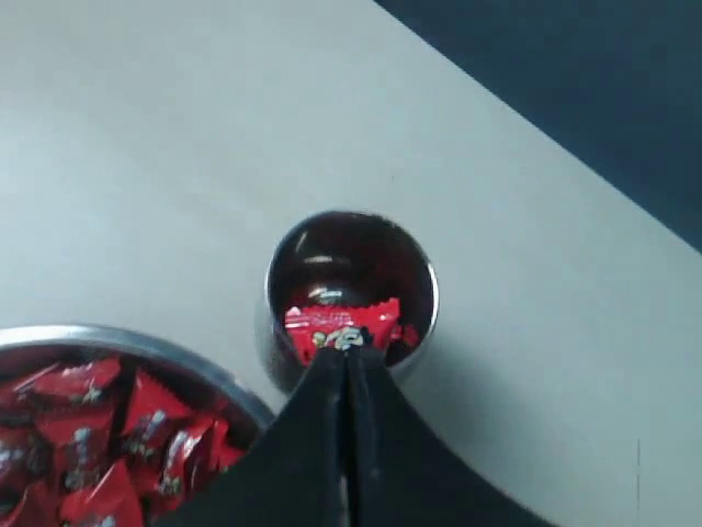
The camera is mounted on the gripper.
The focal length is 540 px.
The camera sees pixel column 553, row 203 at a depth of 325 mm.
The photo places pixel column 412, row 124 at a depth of 338 mm.
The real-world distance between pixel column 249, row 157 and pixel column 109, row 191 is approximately 76 mm.
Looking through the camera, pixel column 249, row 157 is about 309 mm away.
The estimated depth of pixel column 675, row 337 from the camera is 296 mm.
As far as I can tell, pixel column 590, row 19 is 350 mm from the camera.
